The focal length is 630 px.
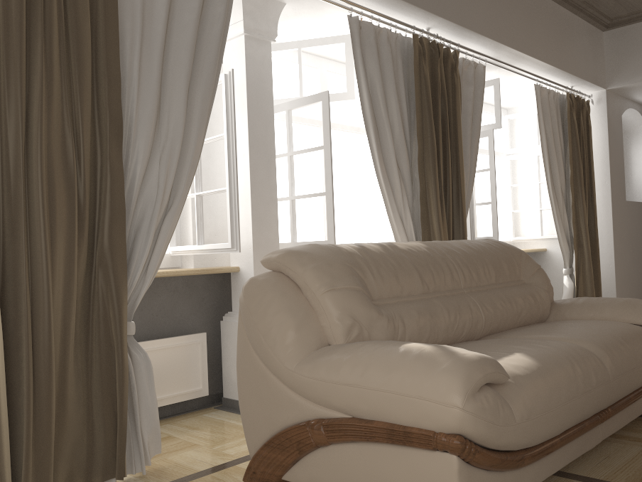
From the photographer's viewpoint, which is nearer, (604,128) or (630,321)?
(630,321)

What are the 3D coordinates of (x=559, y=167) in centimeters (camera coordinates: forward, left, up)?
(564, -212, 65)

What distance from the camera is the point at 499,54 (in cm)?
480

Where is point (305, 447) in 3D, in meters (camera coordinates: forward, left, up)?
(2.08, 0.05, -0.68)

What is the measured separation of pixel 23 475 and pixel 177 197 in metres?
1.21

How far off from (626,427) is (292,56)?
10.1 ft

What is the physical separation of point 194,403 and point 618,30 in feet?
17.0

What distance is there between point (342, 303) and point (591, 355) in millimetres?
994

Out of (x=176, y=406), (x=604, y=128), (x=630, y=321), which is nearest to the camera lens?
(x=630, y=321)

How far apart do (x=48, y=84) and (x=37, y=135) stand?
19 cm

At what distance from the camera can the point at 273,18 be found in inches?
142

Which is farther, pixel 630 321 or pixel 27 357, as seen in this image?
pixel 630 321

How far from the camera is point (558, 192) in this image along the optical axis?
559cm

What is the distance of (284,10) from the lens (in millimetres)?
3725

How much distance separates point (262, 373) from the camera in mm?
2265

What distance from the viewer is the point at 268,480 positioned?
2210 millimetres

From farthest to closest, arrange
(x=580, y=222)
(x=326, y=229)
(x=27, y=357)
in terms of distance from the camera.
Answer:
(x=580, y=222)
(x=326, y=229)
(x=27, y=357)

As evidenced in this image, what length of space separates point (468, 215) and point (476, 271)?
1898 millimetres

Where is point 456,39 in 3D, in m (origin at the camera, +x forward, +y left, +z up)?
(4.40, -0.94, 1.40)

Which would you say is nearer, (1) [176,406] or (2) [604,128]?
(1) [176,406]

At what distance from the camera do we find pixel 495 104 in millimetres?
5203

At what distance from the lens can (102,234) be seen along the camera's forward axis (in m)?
2.37

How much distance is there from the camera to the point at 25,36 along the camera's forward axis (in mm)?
2159
